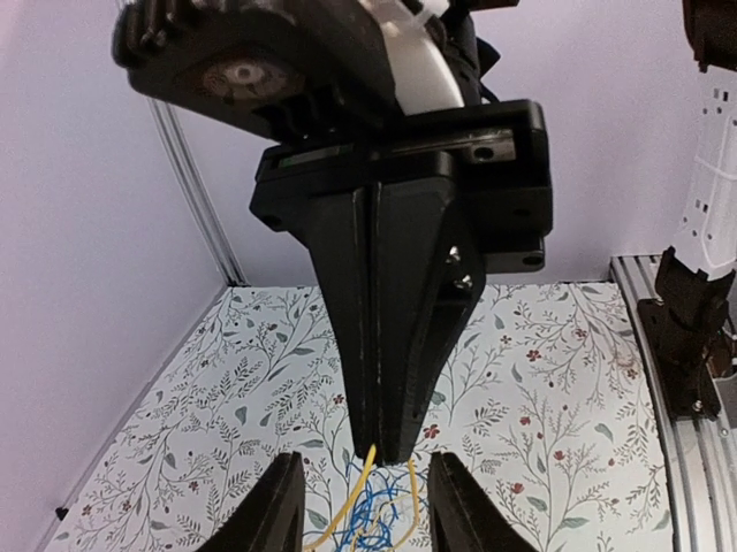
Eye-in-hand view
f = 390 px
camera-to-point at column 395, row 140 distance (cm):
11.0
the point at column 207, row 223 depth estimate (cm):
73.0
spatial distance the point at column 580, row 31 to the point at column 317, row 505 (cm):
64.1
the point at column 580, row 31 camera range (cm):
38.7
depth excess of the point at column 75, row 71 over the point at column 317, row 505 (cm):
8.1
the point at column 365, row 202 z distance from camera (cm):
11.1
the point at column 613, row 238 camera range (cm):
54.5
